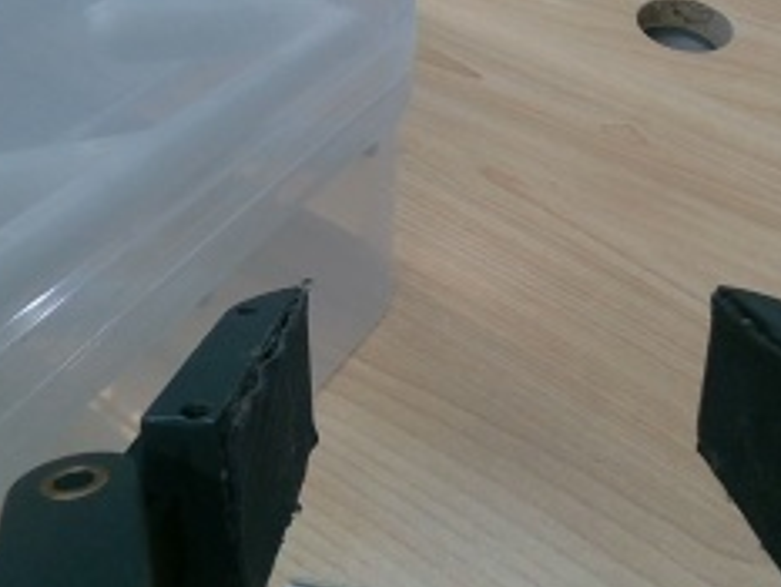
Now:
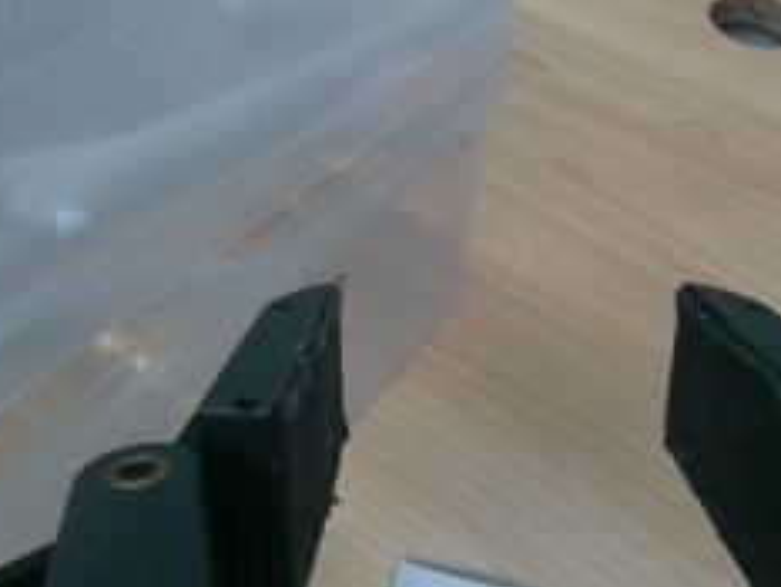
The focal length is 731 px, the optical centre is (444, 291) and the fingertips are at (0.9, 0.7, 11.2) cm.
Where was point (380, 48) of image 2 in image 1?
[277, 66]
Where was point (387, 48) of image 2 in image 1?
[285, 66]
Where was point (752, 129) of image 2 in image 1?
[678, 132]
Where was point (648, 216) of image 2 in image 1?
[576, 221]
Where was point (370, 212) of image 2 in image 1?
[279, 216]
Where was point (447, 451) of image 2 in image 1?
[373, 464]
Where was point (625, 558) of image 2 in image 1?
[552, 566]
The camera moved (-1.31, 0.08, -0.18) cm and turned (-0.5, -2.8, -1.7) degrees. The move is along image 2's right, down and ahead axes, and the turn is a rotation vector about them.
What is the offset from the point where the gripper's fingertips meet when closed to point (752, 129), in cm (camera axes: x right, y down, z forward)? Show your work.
Match in image 1: (678, 132)
Lens distortion: small
With the camera's turn undone = (678, 132) rotated by (0.5, 2.8, 1.7) degrees = (723, 130)
Shift in x = 723 - 752 = -29 px
Pixels from centre = 723 - 444 = 279 px
Depth = (focal length * move right - pixels from centre * move ahead) / shift = (731 * (-1.31) - 279 * (-0.18)) / (-29) = (-957.61 - (-50.22)) / (-29) = -907.39 / (-29) = 31.3 cm
Right of the camera = (x - centre x) * depth / focal length = (752 - 444) * 31.3 / 731 = 13.2 cm
Down from the camera = (y - centre y) * depth / focal length = (129 - 291) * 31.3 / 731 = -6.9 cm
Offset = (right, down, depth) - fingertips = (13.2, -6.9, 31.3) - (0.9, 0.7, 11.2) = (12.3, -7.6, 20.1) cm
Between the fingers? no
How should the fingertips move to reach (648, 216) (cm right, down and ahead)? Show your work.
Match in image 1: (576, 221)
Lens distortion: small
With the camera's turn undone = (576, 221) rotated by (0.5, 2.8, 1.7) degrees = (616, 218)
Shift in x = 616 - 648 = -32 px
Pixels from centre = 616 - 444 = 172 px
Depth = (focal length * move right - pixels from centre * move ahead) / shift = (731 * (-1.31) - 172 * (-0.18)) / (-32) = (-957.61 - (-30.96)) / (-32) = -926.65 / (-32) = 29.0 cm
Right of the camera = (x - centre x) * depth / focal length = (648 - 444) * 29.0 / 731 = 8.1 cm
Down from the camera = (y - centre y) * depth / focal length = (216 - 291) * 29.0 / 731 = -3.0 cm
Offset = (right, down, depth) - fingertips = (8.1, -3.0, 29.0) - (0.9, 0.7, 11.2) = (7.2, -3.7, 17.8) cm
Between the fingers? no
